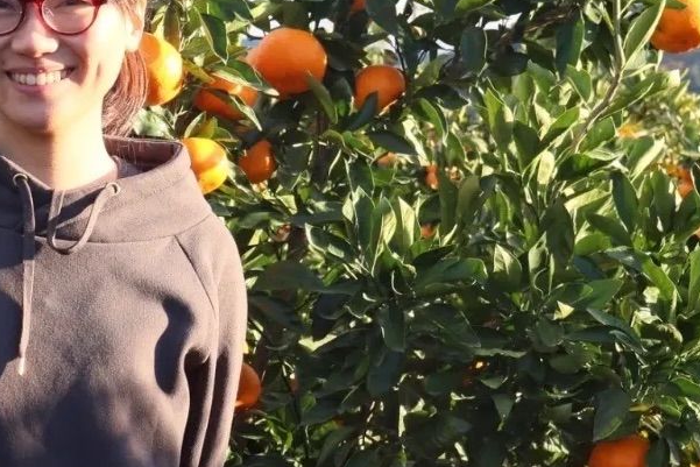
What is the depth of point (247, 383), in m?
2.39
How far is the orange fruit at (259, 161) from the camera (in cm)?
256.4
